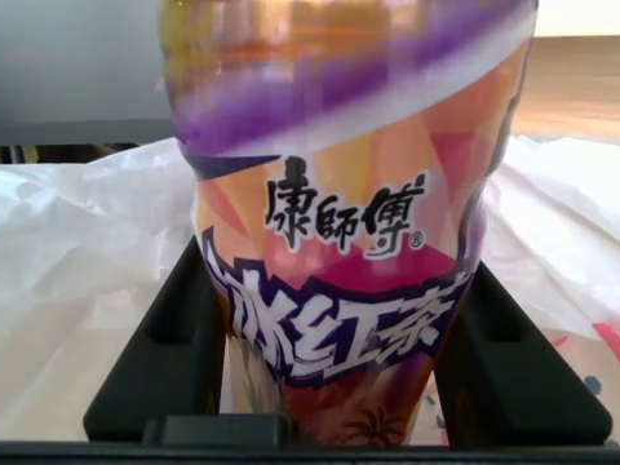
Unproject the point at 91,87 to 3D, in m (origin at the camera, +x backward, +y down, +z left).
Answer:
(-0.275, -0.098, 0.147)

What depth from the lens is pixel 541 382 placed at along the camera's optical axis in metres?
0.072

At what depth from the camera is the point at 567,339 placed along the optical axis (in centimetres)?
17.4

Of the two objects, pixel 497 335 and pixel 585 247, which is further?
pixel 585 247

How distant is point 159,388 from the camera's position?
6.8 cm

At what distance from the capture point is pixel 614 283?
0.158m

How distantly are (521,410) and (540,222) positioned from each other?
0.111 m

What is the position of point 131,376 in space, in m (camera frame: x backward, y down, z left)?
(-0.070, 0.024, 0.030)

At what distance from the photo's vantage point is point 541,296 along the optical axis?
0.166 metres

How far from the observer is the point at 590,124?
32.9 centimetres

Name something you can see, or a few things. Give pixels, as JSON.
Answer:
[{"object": "bag", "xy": [22, 283]}, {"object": "bottle", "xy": [345, 194]}]

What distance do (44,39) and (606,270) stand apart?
1.097ft

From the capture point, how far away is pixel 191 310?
0.087 meters

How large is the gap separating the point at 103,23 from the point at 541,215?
10.73 inches

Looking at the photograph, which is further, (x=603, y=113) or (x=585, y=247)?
(x=603, y=113)

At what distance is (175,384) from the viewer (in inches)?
2.73

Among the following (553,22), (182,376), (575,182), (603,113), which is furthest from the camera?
(603,113)

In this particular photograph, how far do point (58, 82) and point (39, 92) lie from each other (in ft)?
0.055
